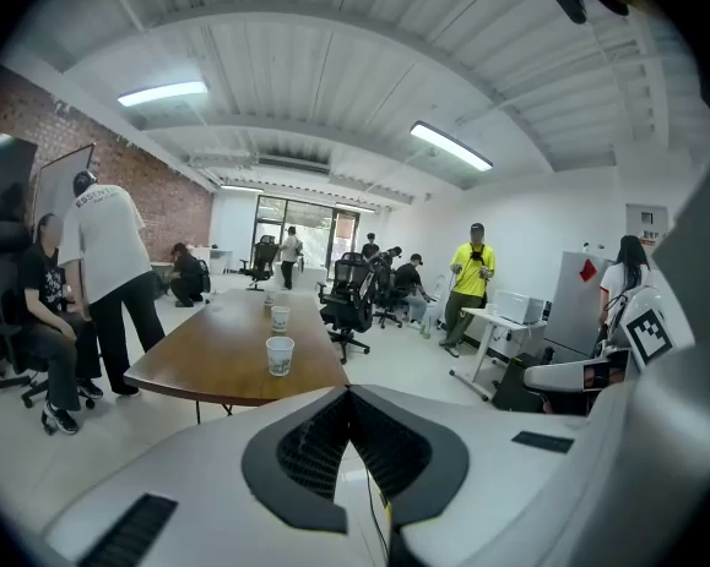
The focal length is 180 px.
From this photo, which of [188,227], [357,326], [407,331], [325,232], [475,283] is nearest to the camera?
[357,326]

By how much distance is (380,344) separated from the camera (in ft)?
7.845

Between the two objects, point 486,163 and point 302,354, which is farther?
point 486,163

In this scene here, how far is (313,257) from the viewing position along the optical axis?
18.178 feet

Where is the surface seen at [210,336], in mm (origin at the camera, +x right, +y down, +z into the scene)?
(-516, 187, 545)

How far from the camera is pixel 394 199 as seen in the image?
15.749 feet

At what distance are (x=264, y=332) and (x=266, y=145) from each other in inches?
151.97

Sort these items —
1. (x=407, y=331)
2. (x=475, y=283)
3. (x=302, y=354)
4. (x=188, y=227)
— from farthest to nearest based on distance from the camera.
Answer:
(x=188, y=227), (x=407, y=331), (x=475, y=283), (x=302, y=354)

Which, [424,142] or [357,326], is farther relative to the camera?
[424,142]

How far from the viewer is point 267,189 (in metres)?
4.827

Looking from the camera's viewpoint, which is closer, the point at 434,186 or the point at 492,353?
the point at 492,353

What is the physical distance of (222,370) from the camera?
1.339ft

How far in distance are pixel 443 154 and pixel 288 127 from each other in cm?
246.2

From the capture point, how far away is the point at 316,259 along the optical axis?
5.585m

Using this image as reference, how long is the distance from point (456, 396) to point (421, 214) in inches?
169.04

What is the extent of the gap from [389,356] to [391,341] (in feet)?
1.542

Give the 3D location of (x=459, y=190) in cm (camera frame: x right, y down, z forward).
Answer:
(223.8, -201.0, 346.6)

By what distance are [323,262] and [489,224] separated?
443.3 centimetres

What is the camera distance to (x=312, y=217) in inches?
210.77

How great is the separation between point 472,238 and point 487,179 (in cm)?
180.2

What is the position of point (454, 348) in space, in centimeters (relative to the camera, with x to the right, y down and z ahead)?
(148.0, 96.1, 248.4)

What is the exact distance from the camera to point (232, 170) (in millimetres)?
3845

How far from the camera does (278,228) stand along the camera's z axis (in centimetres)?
518.6
